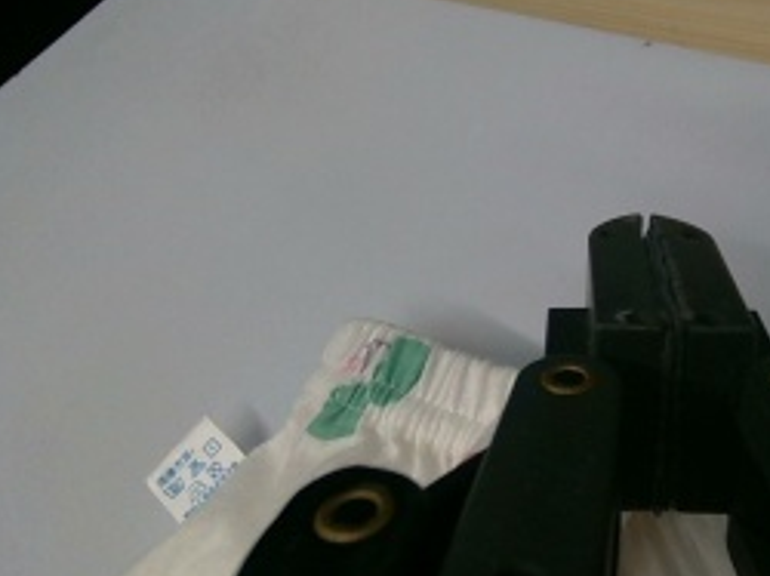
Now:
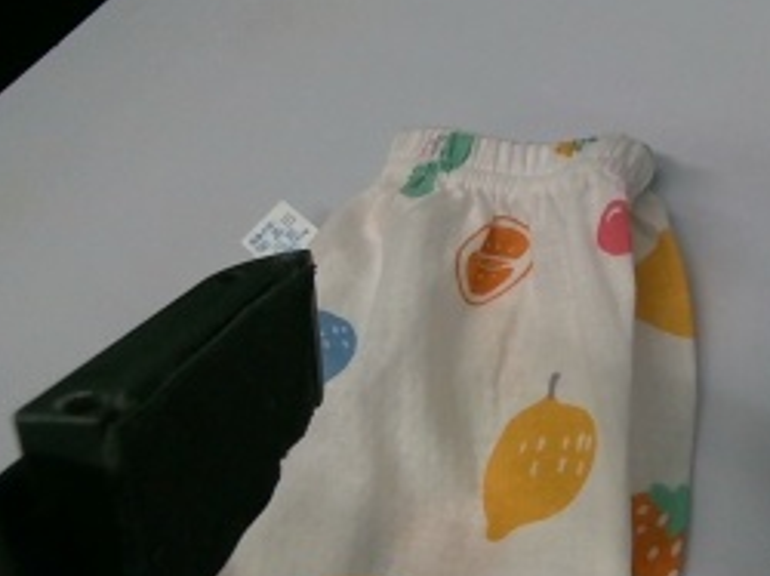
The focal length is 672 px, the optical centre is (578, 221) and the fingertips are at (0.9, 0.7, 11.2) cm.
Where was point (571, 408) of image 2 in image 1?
out of view
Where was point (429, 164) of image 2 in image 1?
[356, 387]
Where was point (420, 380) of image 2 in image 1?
out of view
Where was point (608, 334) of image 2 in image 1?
out of view
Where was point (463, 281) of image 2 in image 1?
out of view
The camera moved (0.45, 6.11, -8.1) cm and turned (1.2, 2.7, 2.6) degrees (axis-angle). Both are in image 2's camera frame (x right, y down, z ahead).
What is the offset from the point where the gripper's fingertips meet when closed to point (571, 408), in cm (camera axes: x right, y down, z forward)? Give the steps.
Same point in image 1: out of view, so can't triangulate
Depth ≈ 16.2 cm
Right of the camera = (x − centre x) × depth / focal length = (571 − 578) × 16.2 / 672 = -0.2 cm
Down from the camera = (y − centre y) × depth / focal length = (408 − 221) × 16.2 / 672 = 4.5 cm
From the fingertips = (right, down, depth) − fingertips = (-0.2, 4.5, 16.2) − (0.9, 0.7, 11.2) = (-1.1, 3.8, 5.0) cm
Between the fingers? no
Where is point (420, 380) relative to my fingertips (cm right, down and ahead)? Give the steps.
Same point in image 1: out of view, so can't triangulate
Depth ≈ 17.0 cm
Right of the camera = (x − centre x) × depth / focal length = (420 − 578) × 17.0 / 672 = -4.0 cm
Down from the camera = (y − centre y) × depth / focal length = (380 − 221) × 17.0 / 672 = 4.0 cm
From the fingertips = (right, down, depth) − fingertips = (-4.0, 4.0, 17.0) − (0.9, 0.7, 11.2) = (-4.9, 3.3, 5.8) cm
Between the fingers? no
